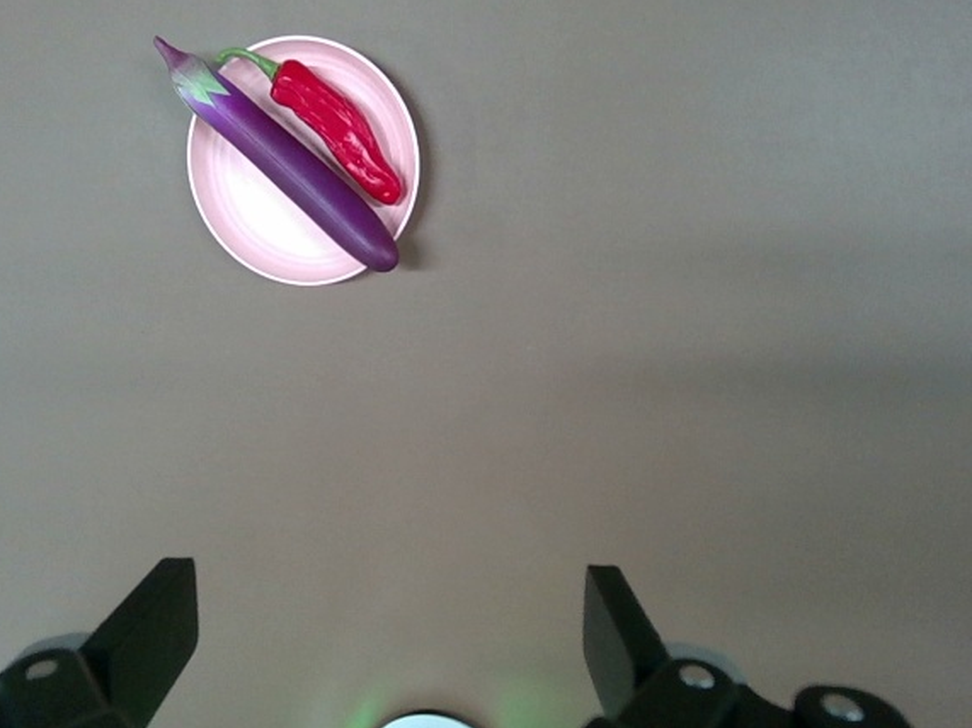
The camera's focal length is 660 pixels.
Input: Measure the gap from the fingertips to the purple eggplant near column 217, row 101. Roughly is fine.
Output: 18 inches
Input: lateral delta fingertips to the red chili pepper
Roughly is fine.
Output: left: 4 inches
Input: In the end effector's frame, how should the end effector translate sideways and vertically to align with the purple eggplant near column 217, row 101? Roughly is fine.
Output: left: 6 inches and up: 9 inches
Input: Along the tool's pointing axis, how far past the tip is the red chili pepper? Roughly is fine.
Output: 14 inches
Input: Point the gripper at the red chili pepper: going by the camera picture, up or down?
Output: up
